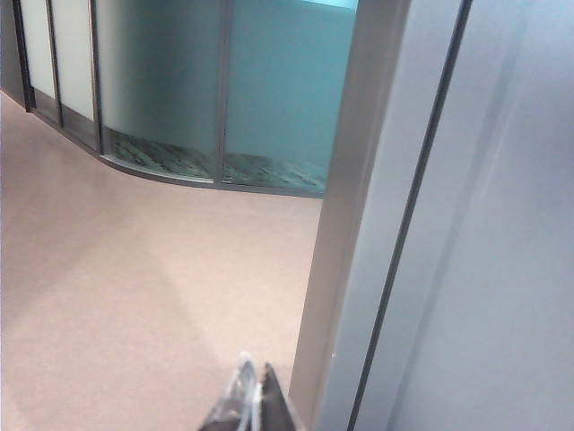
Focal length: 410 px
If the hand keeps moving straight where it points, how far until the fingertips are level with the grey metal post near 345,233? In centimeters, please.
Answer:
about 13.9 centimeters
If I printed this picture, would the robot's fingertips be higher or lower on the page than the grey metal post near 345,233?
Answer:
lower
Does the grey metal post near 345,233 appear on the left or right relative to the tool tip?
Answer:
right
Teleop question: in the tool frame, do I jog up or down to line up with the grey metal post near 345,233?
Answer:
down
